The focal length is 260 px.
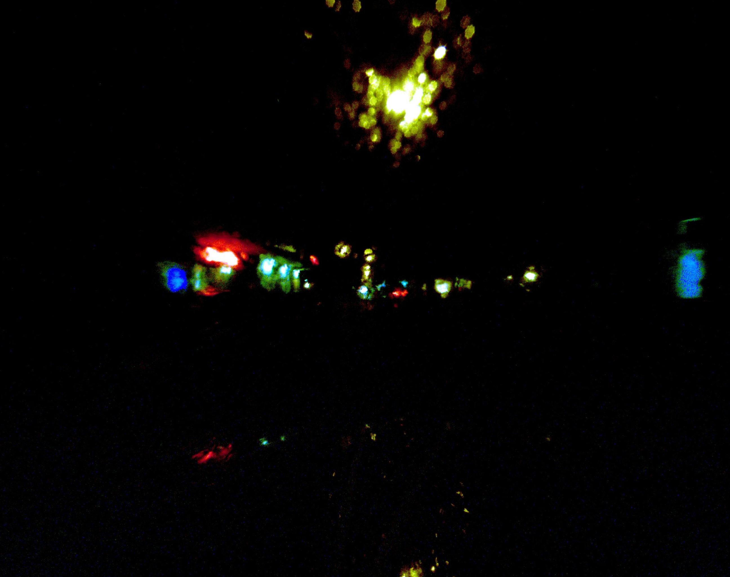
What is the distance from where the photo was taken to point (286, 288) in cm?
2299

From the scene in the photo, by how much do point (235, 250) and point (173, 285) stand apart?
12.8ft

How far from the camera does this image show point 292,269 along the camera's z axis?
24236 mm

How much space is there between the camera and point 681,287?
26.6 feet

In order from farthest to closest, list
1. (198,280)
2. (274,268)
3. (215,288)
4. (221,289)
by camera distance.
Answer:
(274,268) > (221,289) > (215,288) > (198,280)

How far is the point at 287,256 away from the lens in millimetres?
16851

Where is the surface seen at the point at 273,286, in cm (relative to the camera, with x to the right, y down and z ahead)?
(-719, -39, 1980)

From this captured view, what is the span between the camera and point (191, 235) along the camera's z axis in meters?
9.48

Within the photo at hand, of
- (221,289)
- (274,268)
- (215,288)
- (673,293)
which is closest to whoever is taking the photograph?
(673,293)

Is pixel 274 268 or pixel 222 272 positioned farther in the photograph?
pixel 274 268

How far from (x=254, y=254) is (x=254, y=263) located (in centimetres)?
209

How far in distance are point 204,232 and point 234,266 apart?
4992mm

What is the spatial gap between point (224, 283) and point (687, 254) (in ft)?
57.7

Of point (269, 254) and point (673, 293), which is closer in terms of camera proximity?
point (673, 293)

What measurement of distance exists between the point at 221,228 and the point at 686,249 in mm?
15231

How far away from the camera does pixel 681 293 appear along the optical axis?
8098 millimetres

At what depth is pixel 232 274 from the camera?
48.1 ft

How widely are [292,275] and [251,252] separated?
37.1ft

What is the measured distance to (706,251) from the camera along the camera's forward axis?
21.9 ft

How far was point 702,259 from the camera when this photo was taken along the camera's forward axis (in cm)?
684

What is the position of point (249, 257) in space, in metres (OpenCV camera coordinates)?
(-7.11, -2.09, 15.64)

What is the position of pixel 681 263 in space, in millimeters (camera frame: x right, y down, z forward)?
(9910, -873, 8066)

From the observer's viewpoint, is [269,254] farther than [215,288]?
Yes
